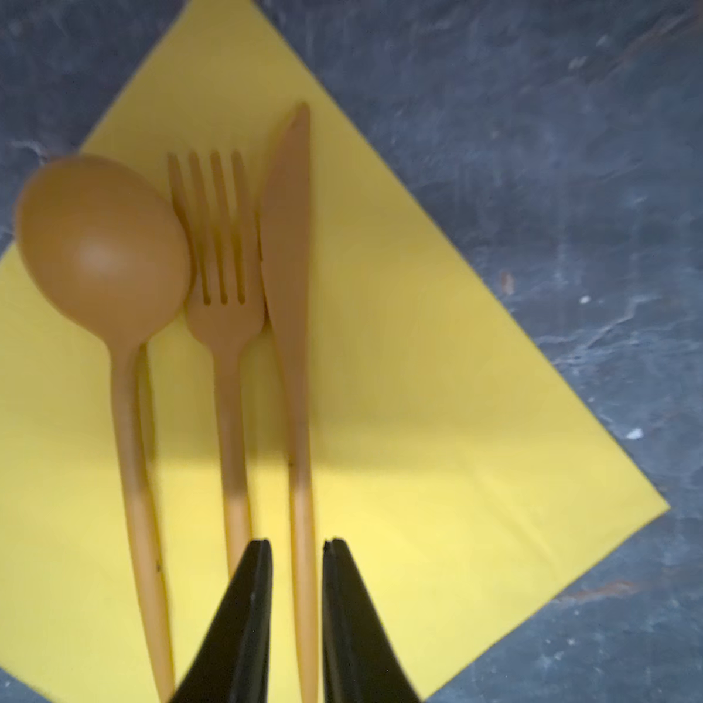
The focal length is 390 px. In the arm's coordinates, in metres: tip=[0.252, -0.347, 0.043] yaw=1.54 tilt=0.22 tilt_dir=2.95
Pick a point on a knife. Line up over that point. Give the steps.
Knife: pixel (284, 201)
Where the gripper would land: (286, 489)
Error right in the picture ≈ 0.000 m
Error up in the picture ≈ 0.080 m
Picture right, in the arm's axes = (cos(yaw), sin(yaw)) = (cos(1.54), sin(1.54)) = (0.031, 1.000)
Picture up, in the arm's axes = (-sin(yaw), cos(yaw)) = (-1.000, 0.031)
Move = error right × picture right + error up × picture up = 0.000 × (0.031, 1.000) + 0.080 × (-1.000, 0.031) = (-0.080, 0.002) m
Goal = tip + move = (0.252, -0.347) + (-0.080, 0.002) = (0.172, -0.345) m
Length of the move = √((-0.080)² + 0.002²) = 0.080 m
Already lined up (within 0.02 m)? 0.080 ≥ 0.02, so no
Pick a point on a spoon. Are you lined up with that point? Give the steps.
Spoon: pixel (101, 235)
Where the gripper would land: (286, 489)
Error right in the picture ≈ -0.044 m
Error up in the picture ≈ 0.072 m
Picture right, in the arm's axes = (cos(yaw), sin(yaw)) = (cos(1.54), sin(1.54)) = (0.031, 1.000)
Picture up, in the arm's axes = (-sin(yaw), cos(yaw)) = (-1.000, 0.031)
Move = error right × picture right + error up × picture up = -0.044 × (0.031, 1.000) + 0.072 × (-1.000, 0.031) = (-0.073, -0.042) m
Goal = tip + move = (0.252, -0.347) + (-0.073, -0.042) = (0.179, -0.389) m
Length of the move = √((-0.073)² + (-0.042)²) = 0.084 m
Lined up (within 0.02 m)? 0.084 ≥ 0.02, so no
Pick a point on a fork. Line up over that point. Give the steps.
Fork: pixel (225, 311)
Where the gripper would land: (286, 489)
Error right in the picture ≈ -0.017 m
Error up in the picture ≈ 0.054 m
Picture right, in the arm's axes = (cos(yaw), sin(yaw)) = (cos(1.54), sin(1.54)) = (0.031, 1.000)
Picture up, in the arm's axes = (-sin(yaw), cos(yaw)) = (-1.000, 0.031)
Move = error right × picture right + error up × picture up = -0.017 × (0.031, 1.000) + 0.054 × (-1.000, 0.031) = (-0.055, -0.015) m
Goal = tip + move = (0.252, -0.347) + (-0.055, -0.015) = (0.197, -0.362) m
Length of the move = √((-0.055)² + (-0.015)²) = 0.057 m
Already lined up (within 0.02 m)? 0.057 ≥ 0.02, so no
